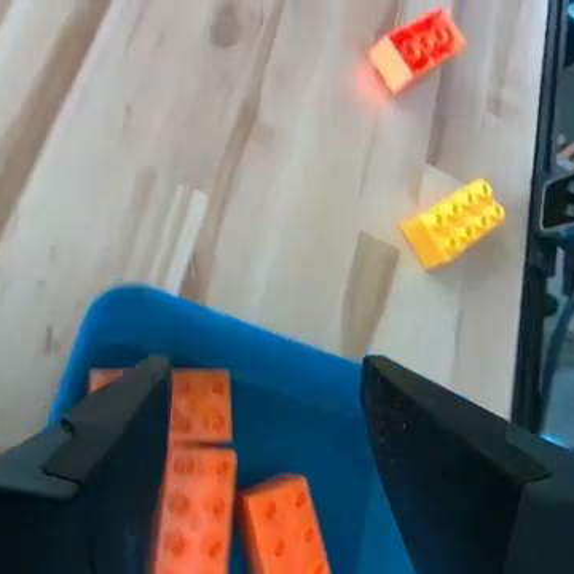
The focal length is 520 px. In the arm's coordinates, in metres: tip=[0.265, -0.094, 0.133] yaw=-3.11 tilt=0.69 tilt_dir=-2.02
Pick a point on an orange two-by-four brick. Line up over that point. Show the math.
Orange two-by-four brick: pixel (283, 536)
Where the gripper would land: (136, 406)
Offset right in the image ~ 0.063 m
Offset up in the image ~ -0.057 m
Image right, in the arm's axes = (cos(yaw), sin(yaw)) = (cos(-3.11), sin(-3.11)) = (-1.000, -0.032)
Image up, in the arm's axes = (-sin(yaw), cos(yaw)) = (0.032, -1.000)
Move = offset right * image right + offset up * image up = 0.063 * (-1.000, -0.032) + (-0.057) * (0.032, -1.000) = (-0.065, 0.055) m
Goal = tip + move = (0.265, -0.094) + (-0.065, 0.055) = (0.200, -0.039) m
Length of the move = sqrt((-0.065)**2 + 0.055**2) = 0.085 m
Lined up before the move (within 0.02 m)? 0.085 >= 0.02, so no
